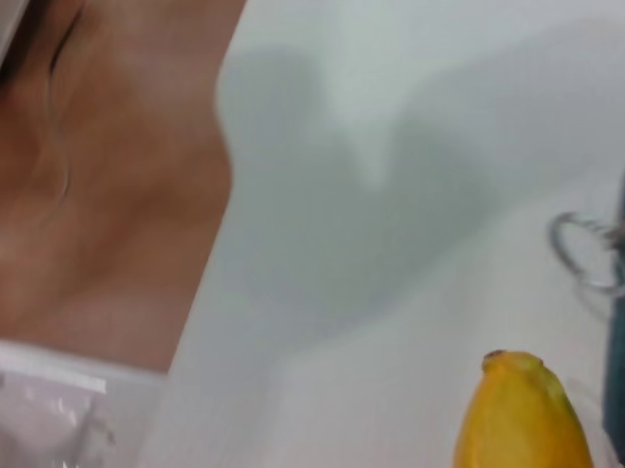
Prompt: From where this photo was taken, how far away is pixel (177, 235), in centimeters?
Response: It's about 137.4 centimetres away.

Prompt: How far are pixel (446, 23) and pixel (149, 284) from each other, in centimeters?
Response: It comes to 104.7 centimetres.

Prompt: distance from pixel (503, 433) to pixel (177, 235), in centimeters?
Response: Estimated: 115.8 centimetres.

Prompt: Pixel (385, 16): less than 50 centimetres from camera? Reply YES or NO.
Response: YES

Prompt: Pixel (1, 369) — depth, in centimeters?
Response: Approximately 85.5 centimetres.

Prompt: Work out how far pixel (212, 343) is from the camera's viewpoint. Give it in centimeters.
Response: Estimated at 30.9 centimetres.

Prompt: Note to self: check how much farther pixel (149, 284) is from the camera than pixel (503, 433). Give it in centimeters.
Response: 108.5 centimetres more distance.

